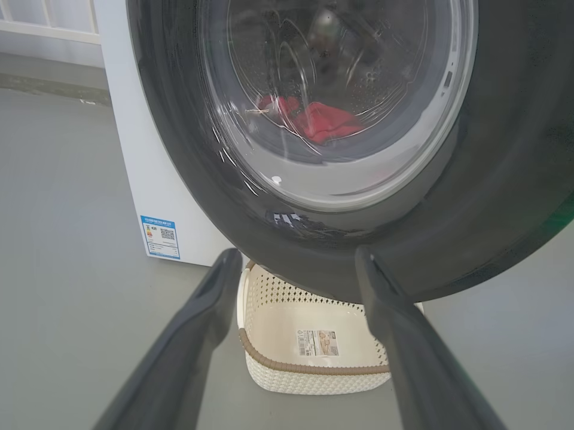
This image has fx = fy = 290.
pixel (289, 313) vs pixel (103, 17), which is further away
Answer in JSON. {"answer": "pixel (289, 313)"}
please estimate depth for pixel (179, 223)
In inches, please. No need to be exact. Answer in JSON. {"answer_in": 22}
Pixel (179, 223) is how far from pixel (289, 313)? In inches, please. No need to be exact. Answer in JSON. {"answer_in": 11}
